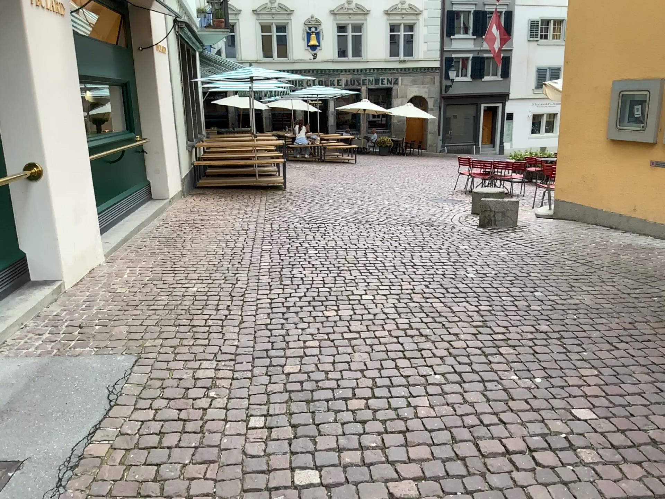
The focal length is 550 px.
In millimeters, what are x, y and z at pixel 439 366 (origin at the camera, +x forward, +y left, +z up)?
(3213, -651, -678)

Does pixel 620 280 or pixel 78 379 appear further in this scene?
pixel 620 280

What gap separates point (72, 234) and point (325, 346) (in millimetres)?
2495

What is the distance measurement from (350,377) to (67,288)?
271cm

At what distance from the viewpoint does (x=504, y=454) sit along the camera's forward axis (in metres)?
2.38

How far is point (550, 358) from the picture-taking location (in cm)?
330

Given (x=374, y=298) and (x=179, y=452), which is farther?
(x=374, y=298)

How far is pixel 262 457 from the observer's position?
2.40 meters

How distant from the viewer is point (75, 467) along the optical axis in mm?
2295

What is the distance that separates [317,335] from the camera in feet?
12.1

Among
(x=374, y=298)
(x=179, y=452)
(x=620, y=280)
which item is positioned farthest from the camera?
(x=620, y=280)

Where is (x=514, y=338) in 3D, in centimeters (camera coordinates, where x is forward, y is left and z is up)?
(361, -122, -58)

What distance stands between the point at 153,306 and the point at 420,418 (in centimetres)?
234

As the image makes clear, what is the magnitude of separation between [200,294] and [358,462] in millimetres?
2474

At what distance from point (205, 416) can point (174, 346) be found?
89 cm

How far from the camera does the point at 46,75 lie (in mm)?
4383

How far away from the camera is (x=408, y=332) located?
372cm

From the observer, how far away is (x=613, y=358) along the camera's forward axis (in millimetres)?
3301

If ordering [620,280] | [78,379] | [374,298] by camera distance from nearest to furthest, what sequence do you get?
[78,379]
[374,298]
[620,280]

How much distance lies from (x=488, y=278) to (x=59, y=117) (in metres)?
3.90

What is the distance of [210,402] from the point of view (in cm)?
284

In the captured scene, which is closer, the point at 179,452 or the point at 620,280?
the point at 179,452

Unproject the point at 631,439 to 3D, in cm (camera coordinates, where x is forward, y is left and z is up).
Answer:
(250, -137, -85)
